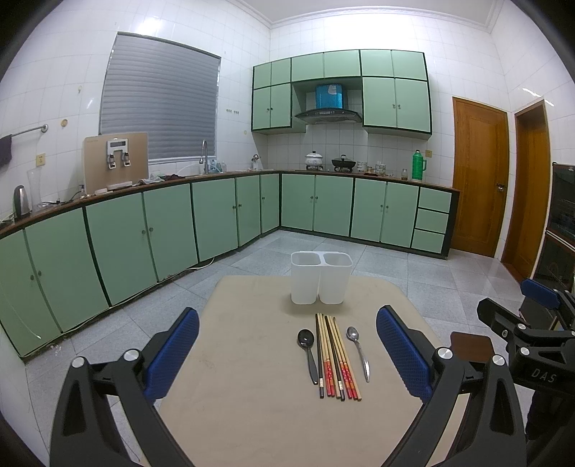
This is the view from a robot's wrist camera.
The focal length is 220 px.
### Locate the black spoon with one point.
[307, 345]

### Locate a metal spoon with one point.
[358, 350]

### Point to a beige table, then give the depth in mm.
[252, 359], 387 mm

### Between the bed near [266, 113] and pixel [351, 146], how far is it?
no bed in view

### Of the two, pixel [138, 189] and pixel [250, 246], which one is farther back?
pixel [250, 246]

